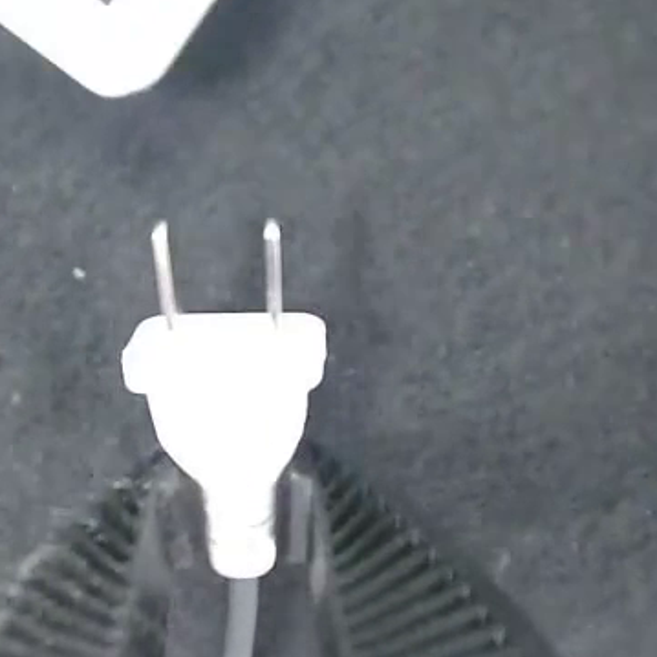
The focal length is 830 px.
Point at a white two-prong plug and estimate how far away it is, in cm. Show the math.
Pixel: (226, 381)
Edge pixels: (123, 368), (306, 413)
Size in pixels = sqrt((306 - 123)^2 + (413 - 368)^2) = 188 px
Physical size: about 2.6 cm
Distance = focal length * physical size / size in pixels = 830 * 2.6 / 188 = 11.5 cm
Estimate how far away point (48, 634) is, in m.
0.086
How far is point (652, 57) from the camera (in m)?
0.111
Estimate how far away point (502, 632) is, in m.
0.089
